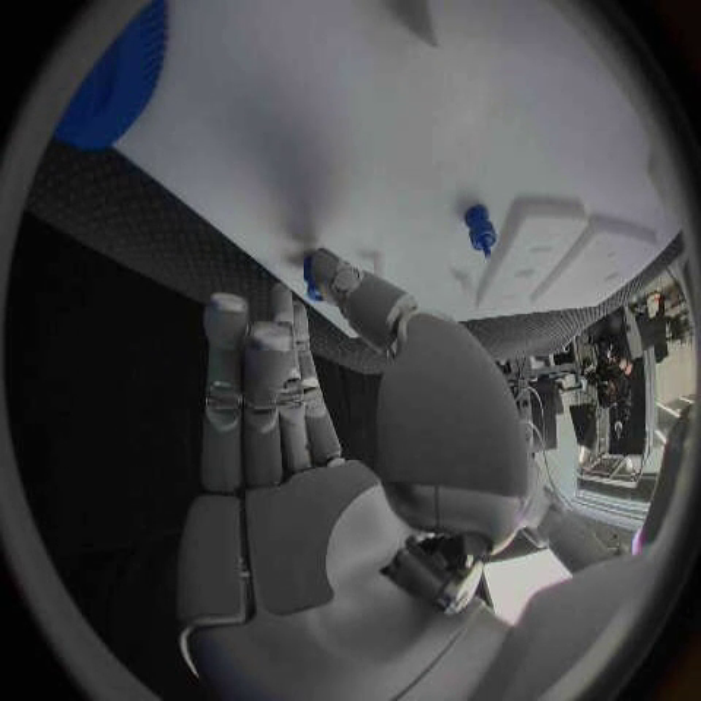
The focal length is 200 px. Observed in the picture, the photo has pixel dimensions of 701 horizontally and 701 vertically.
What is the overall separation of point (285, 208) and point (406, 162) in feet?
0.19

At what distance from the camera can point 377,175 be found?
0.234 ft

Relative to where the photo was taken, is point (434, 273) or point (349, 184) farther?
point (434, 273)

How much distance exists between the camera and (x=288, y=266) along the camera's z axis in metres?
0.13

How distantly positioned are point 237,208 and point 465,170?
0.355 ft

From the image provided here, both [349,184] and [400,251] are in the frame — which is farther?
[400,251]

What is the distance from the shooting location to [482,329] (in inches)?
10.04

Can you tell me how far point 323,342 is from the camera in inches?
12.78

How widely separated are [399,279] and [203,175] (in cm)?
13.7

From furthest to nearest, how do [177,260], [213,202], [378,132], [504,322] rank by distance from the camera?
[504,322] > [177,260] > [213,202] > [378,132]

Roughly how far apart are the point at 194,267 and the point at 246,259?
0.05m

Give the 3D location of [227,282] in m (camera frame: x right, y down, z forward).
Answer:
(-0.101, -0.047, 0.149)

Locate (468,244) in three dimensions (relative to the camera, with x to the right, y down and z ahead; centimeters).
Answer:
(7.8, -5.3, 10.3)

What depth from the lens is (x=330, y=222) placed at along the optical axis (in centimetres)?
9.6

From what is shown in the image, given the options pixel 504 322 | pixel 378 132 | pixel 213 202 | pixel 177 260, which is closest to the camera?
pixel 378 132

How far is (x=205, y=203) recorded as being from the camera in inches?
2.93

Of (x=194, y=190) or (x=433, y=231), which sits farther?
(x=433, y=231)

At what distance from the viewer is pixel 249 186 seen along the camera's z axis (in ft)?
0.23

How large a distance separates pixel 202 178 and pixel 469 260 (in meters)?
0.16

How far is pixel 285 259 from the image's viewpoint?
12.4cm

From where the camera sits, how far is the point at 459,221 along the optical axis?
8.9cm

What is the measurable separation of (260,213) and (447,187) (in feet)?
0.30

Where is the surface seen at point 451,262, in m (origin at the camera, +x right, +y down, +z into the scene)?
(0.076, -0.050, 0.122)
